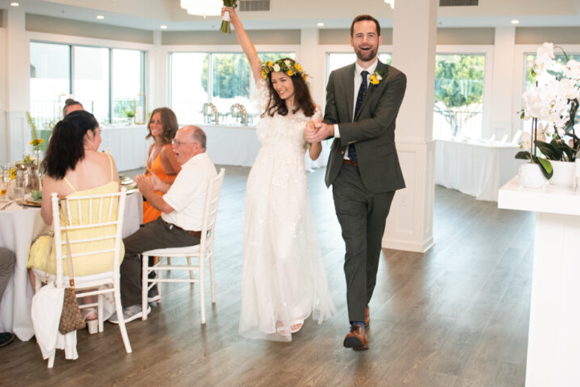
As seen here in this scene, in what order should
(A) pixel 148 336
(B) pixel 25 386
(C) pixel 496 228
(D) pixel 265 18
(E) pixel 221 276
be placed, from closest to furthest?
(B) pixel 25 386, (A) pixel 148 336, (E) pixel 221 276, (C) pixel 496 228, (D) pixel 265 18

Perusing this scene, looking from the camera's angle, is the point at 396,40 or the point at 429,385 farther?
the point at 396,40

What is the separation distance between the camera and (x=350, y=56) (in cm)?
1440

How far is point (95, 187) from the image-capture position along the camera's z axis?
12.8 feet

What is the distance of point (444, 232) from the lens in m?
7.58

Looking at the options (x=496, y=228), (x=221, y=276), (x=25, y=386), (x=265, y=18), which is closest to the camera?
(x=25, y=386)

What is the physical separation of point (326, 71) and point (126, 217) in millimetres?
10320

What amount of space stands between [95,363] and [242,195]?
21.0 feet

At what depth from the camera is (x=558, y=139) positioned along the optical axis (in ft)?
10.2

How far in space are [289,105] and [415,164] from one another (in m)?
2.75

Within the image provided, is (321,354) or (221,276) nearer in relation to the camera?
(321,354)

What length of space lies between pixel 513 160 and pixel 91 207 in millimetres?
7690

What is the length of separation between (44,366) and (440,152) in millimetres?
9136

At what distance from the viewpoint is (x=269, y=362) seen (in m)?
3.83

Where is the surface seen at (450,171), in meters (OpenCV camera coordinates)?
(2.71, -0.37, 11.29)

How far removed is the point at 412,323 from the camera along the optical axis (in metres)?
4.47

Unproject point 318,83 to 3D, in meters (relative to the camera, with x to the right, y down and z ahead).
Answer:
(0.60, -2.34, 14.27)

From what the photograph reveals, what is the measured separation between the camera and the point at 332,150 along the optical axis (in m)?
4.04

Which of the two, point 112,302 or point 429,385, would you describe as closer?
point 429,385

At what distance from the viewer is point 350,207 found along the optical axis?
4041mm

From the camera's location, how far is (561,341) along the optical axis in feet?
9.88

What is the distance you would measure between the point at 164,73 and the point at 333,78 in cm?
1229

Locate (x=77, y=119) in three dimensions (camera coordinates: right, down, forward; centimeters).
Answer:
(-121, -42, 389)
